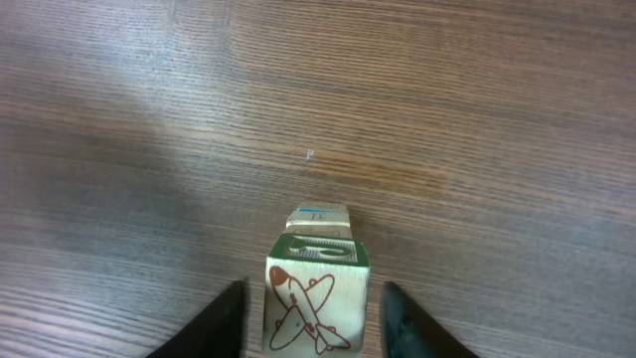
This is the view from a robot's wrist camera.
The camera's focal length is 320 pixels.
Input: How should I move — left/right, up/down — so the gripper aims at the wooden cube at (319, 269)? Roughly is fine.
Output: right 0.00 m, up 0.01 m
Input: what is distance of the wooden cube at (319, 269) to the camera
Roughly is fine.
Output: 0.09 m
